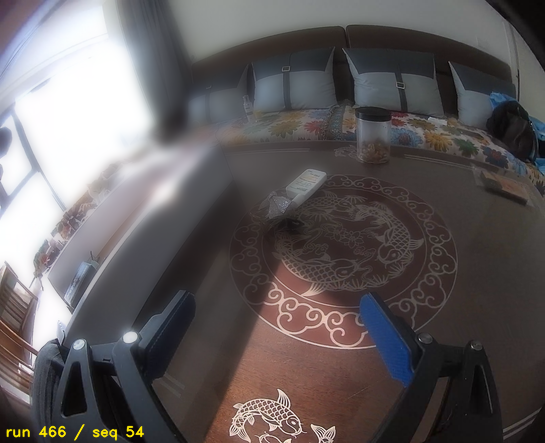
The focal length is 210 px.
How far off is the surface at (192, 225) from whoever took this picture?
382 millimeters or so.
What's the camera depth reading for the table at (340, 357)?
The depth is 186 millimeters.
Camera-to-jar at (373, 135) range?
384 millimeters.
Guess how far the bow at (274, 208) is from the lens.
Looks like 300 millimeters.
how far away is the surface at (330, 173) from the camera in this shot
421 millimeters or so.
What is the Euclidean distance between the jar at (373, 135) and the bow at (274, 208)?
Estimated: 289 millimeters.
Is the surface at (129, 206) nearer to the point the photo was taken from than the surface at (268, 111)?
yes
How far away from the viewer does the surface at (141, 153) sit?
1300 millimeters, roughly.
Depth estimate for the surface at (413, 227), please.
Looks like 277 millimeters.
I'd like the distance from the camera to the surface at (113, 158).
It's roughly 1282 millimeters from the lens.
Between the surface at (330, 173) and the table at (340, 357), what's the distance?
Approximately 352 millimeters.
